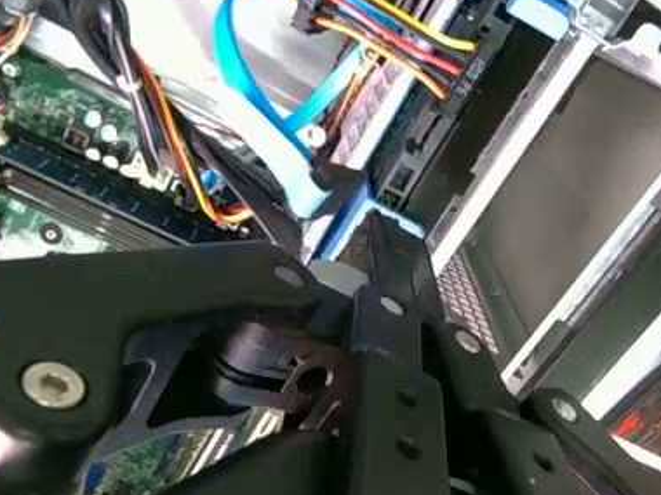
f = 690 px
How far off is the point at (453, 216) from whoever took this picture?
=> Approximately 22.3 cm.
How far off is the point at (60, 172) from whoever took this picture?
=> Approximately 33.6 cm.
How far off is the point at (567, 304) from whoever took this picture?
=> Approximately 21.9 cm.
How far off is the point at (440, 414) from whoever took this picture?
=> Approximately 9.2 cm.
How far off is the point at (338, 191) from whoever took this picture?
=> Approximately 16.5 cm.
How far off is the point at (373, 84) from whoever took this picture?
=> Approximately 25.8 cm.
